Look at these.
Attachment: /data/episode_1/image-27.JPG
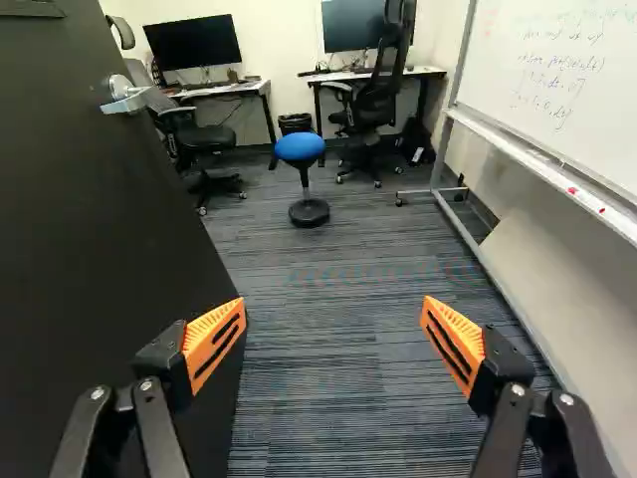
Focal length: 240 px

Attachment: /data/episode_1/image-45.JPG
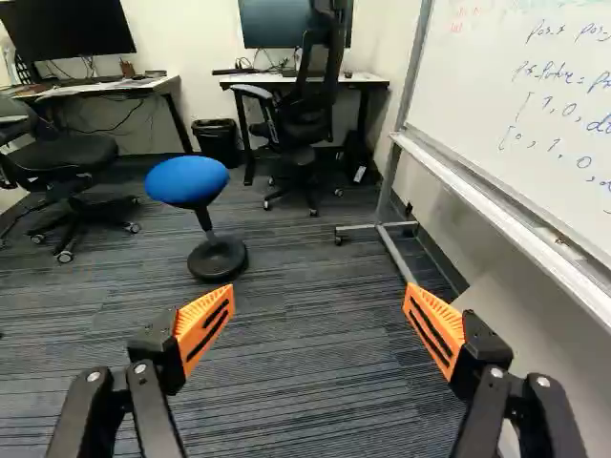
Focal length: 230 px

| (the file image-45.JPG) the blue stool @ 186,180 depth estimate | 3 ft |
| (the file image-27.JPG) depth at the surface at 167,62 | 7 ft |
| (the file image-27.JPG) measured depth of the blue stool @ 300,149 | 5 ft |
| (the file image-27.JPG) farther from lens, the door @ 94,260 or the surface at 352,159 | the surface at 352,159 |
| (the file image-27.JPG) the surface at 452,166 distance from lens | 7 ft |
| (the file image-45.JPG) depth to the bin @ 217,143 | 7 ft |
